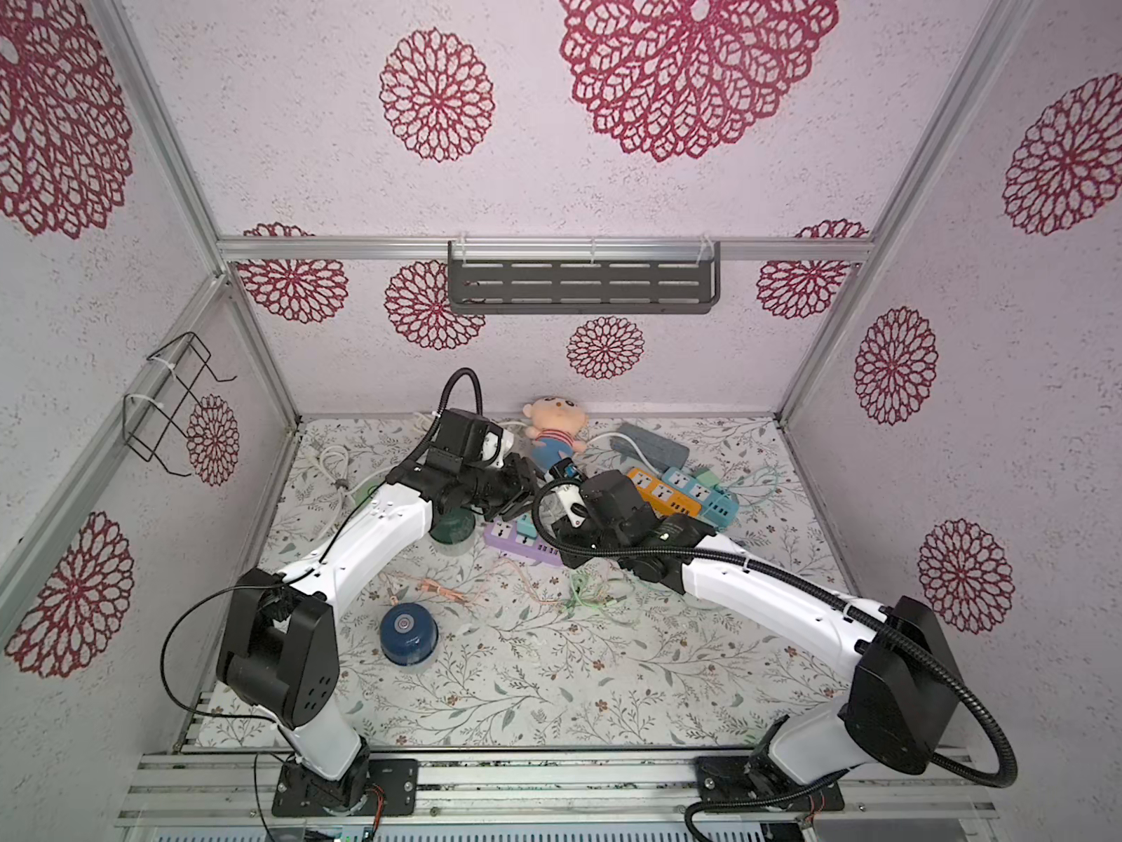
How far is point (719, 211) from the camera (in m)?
0.914
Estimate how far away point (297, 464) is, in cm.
115.8
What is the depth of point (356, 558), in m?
0.511
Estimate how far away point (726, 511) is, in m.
1.032
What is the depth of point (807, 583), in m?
0.504
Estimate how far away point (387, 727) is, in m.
0.811
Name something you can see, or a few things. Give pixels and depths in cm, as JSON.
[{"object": "teal power strip", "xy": [719, 507], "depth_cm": 104.3}]
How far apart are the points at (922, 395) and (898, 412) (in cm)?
6.2
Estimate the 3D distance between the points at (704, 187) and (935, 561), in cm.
72.7
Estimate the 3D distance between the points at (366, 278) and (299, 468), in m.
0.433
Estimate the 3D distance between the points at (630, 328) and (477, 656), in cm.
72.5
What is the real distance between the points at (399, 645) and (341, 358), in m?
0.655
